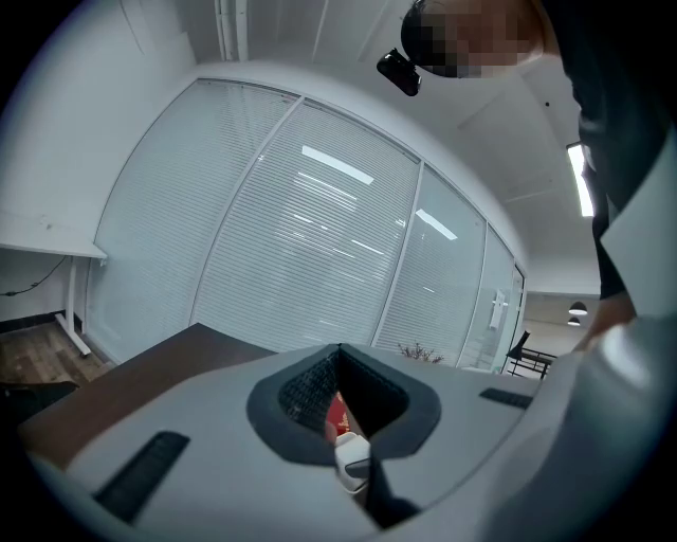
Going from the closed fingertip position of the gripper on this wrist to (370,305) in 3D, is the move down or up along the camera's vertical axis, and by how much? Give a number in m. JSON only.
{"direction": "down", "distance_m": 0.173}

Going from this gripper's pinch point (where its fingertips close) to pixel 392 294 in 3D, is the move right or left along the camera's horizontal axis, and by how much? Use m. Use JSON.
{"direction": "right", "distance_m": 0.342}

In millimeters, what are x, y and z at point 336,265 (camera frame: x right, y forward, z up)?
(-8, 896, 19)

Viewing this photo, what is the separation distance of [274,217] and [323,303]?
53.8 cm

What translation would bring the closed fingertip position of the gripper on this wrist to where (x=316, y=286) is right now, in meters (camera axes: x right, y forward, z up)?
(-0.126, 0.753, -0.044)

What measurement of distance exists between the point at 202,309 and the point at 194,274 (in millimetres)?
192

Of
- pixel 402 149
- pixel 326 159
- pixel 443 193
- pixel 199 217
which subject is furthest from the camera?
pixel 443 193

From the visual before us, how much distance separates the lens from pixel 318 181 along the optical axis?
0.874 m

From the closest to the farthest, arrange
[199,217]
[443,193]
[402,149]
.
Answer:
1. [199,217]
2. [402,149]
3. [443,193]

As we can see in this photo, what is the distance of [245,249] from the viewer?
76.4 centimetres

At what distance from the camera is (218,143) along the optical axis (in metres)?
0.695

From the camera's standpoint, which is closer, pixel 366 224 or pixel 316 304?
pixel 316 304

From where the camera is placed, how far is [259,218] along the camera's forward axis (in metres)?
0.784

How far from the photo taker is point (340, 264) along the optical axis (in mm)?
902

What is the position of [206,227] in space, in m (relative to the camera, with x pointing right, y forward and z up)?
(-0.704, 0.702, 0.222)

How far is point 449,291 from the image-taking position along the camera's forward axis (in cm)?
115.9

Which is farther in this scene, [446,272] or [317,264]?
[446,272]

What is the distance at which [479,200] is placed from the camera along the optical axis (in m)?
1.380

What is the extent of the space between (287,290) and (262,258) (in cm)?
21.0

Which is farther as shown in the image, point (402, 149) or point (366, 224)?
point (402, 149)

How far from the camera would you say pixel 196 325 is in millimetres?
572

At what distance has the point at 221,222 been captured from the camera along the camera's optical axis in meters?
0.724

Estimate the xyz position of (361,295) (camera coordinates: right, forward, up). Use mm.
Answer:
(136, 937, -163)

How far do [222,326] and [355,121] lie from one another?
1.624 metres

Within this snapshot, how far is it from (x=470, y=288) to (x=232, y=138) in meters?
2.219

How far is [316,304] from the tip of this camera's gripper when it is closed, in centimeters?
77.6

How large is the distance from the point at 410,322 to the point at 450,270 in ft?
1.846
